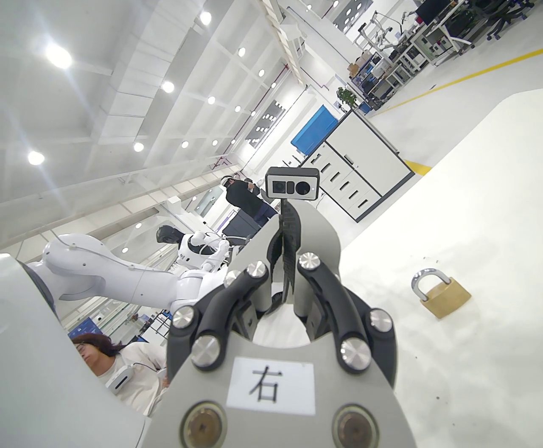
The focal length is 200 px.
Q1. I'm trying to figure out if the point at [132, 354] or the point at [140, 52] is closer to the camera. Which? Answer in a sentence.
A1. It looks like the point at [132, 354] is nearer.

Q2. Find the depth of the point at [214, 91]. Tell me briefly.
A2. Approximately 4.45 m.

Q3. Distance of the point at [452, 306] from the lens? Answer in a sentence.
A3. Its depth is about 0.22 m.

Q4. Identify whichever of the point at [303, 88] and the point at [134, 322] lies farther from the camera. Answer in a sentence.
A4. The point at [303, 88] sits farther back.

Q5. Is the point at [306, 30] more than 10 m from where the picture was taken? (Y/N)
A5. N

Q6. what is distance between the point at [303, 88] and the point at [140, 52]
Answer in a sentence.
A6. The distance is about 4.18 m.

